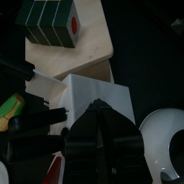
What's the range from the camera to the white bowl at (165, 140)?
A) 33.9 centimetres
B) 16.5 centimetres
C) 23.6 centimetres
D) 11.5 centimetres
B
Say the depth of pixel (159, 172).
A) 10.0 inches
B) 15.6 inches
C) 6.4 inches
C
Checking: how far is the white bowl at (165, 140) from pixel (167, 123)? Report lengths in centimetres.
2.2 centimetres
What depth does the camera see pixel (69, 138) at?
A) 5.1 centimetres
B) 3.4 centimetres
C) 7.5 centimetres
C
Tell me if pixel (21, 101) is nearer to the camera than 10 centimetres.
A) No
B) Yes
A
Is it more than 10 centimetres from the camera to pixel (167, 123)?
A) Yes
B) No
A
